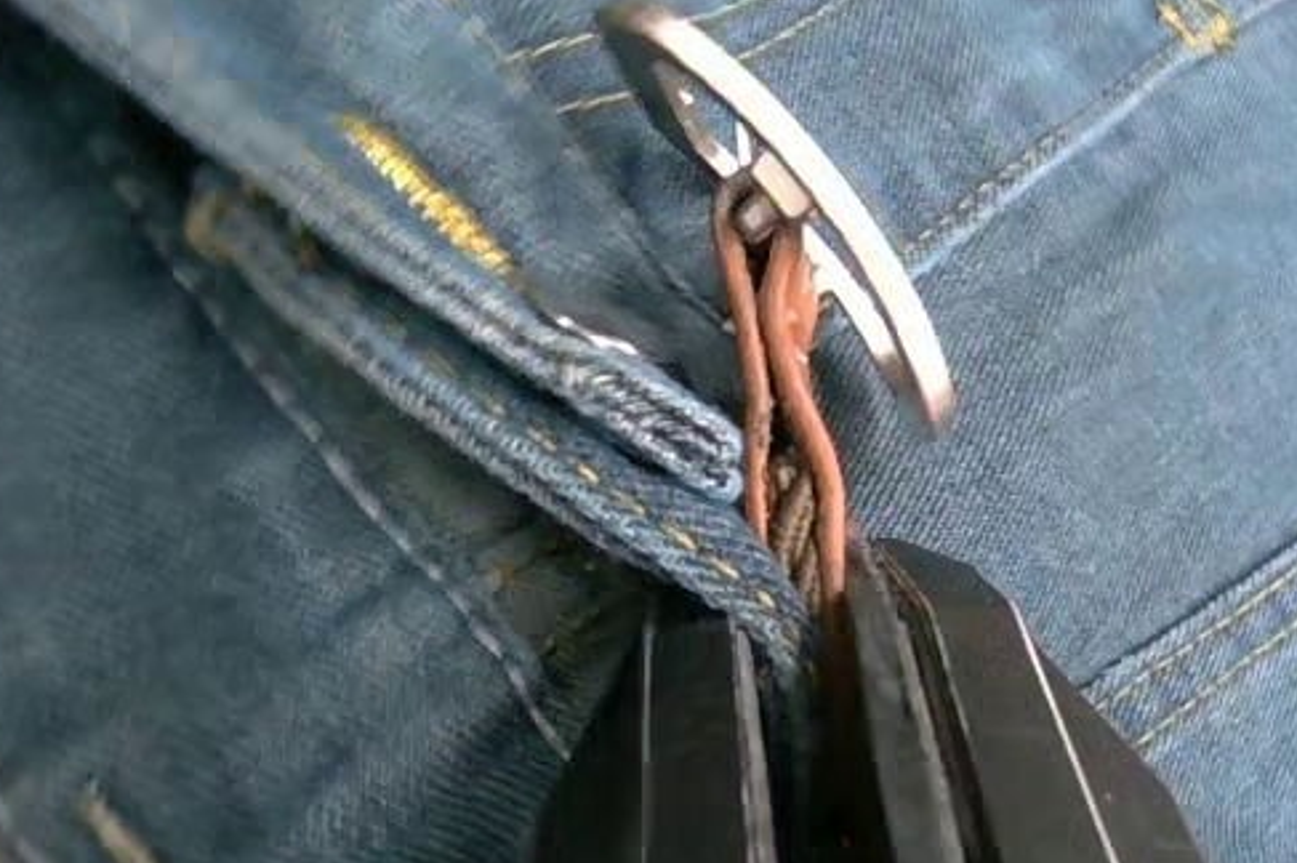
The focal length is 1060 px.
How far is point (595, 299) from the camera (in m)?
0.10
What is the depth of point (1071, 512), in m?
0.11
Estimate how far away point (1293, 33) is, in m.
0.15
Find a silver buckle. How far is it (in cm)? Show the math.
Position in the image: (664, 57)
Opposite edges: (617, 0), (950, 377)
Size in the image = √((950 - 617)² + (377 - 0)²) = 503 px
True size ≈ 4.3 cm
Distance from the camera = focal length × true size / size in the image = 1060 × 4.3 / 503 = 9.1 cm
